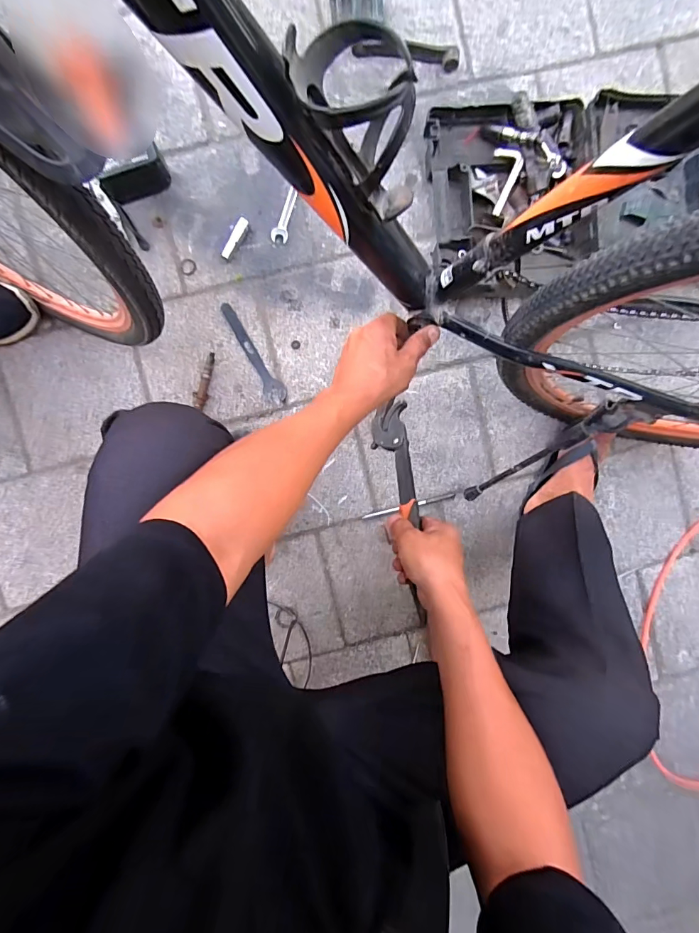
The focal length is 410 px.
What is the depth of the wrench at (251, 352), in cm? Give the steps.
Edges: (220, 307), (284, 404)
Physical span across the view ≈ 22.5 cm
Span in pixels = √((284 - 220)² + (404 - 307)²) = 116 px
Distance from the camera = focal length × physical span / span in pixels = 410 × 22.5 / 116 = 79.5 cm
